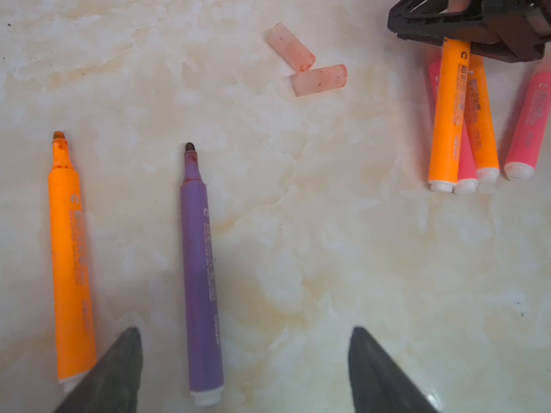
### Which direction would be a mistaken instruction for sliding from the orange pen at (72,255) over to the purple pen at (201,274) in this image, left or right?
left

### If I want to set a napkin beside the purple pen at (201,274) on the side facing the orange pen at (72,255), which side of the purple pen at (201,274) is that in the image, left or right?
left

